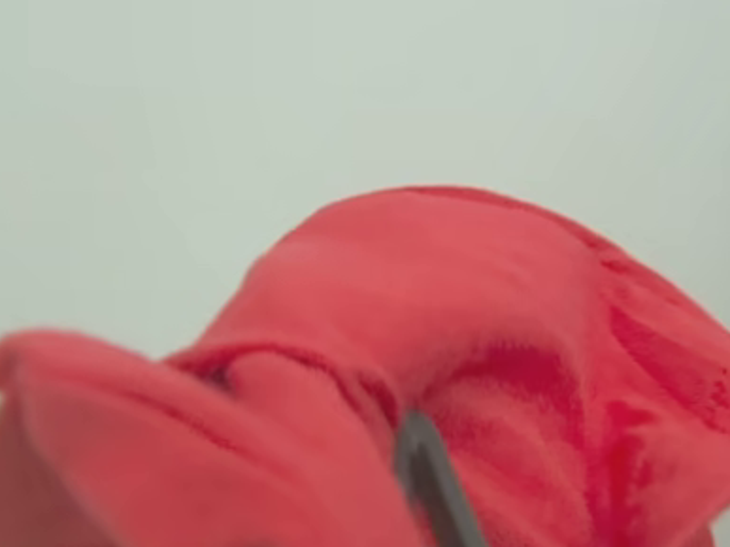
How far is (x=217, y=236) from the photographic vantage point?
24.36 inches

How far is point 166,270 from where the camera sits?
2.052 feet

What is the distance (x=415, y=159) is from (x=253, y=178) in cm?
10.5

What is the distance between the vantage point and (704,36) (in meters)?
0.590

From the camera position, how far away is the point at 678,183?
62.3cm

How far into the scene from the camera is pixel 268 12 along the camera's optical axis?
22.51 inches

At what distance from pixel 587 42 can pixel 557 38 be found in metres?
0.019

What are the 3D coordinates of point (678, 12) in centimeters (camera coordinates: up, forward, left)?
(15.7, 58.4, -19.1)

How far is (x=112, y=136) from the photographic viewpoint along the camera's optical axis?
0.592 m

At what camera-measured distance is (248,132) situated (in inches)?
23.51

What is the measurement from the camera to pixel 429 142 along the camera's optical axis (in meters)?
0.605

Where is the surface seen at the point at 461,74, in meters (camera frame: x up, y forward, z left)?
(0.121, 0.592, -0.060)

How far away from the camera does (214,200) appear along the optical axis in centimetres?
61.0

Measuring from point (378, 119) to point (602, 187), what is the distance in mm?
156

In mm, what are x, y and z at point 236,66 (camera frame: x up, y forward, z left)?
(124, 582, 77)
